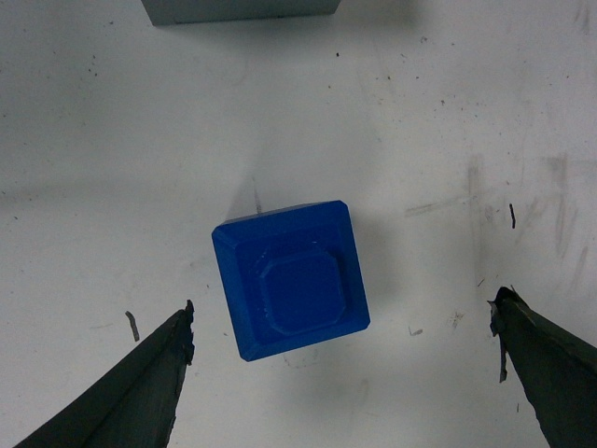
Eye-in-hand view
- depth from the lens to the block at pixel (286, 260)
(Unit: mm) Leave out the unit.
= 105
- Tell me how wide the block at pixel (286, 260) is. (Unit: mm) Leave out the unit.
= 44
